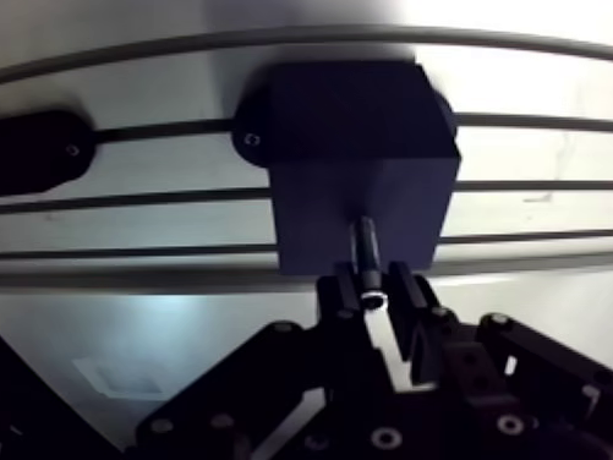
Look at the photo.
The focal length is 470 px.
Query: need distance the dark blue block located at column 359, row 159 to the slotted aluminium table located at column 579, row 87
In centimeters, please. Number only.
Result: 15.7
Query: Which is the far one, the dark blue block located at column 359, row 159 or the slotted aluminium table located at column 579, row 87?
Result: slotted aluminium table
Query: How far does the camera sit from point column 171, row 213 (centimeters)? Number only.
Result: 29.3
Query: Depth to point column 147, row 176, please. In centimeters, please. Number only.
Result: 26.9
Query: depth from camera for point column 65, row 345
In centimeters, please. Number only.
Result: 39.3
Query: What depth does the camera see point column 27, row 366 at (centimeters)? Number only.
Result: 44.0
